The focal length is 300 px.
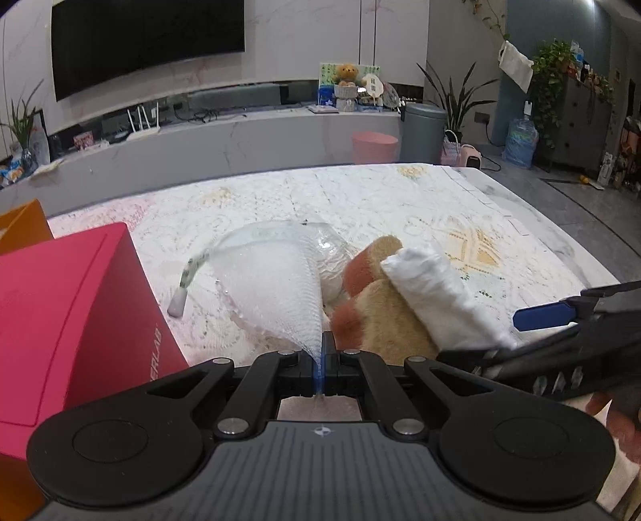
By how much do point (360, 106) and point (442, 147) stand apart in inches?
20.10

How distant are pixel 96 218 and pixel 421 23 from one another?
199.6cm

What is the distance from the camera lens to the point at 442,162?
1.55 m

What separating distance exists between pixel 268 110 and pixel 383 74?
74.4 cm

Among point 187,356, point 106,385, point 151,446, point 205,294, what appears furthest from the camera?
point 205,294

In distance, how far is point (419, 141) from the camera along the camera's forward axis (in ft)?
4.61

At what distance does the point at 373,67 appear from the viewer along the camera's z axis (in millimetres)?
1479

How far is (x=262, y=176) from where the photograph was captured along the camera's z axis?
44.5 cm

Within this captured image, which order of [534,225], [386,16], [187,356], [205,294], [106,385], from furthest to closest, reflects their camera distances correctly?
[386,16]
[534,225]
[205,294]
[187,356]
[106,385]

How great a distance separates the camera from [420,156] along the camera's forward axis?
1.45 m

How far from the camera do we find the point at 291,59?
1370mm

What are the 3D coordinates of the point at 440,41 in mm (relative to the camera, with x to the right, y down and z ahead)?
(766, -1467, 1419)

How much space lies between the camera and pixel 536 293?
0.830ft

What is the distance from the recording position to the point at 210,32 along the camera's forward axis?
1086 millimetres

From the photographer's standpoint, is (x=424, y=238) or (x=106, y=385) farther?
(x=424, y=238)

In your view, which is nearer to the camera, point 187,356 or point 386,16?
point 187,356

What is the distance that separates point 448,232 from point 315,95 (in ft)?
5.18

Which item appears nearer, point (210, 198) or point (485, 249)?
point (485, 249)

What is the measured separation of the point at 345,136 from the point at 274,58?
0.61 metres

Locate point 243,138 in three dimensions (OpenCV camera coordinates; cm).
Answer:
(-39.2, -65.4, 137.8)

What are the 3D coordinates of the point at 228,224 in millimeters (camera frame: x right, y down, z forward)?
(-109, -52, 341)

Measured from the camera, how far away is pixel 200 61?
4.072 feet

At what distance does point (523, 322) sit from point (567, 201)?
2003mm
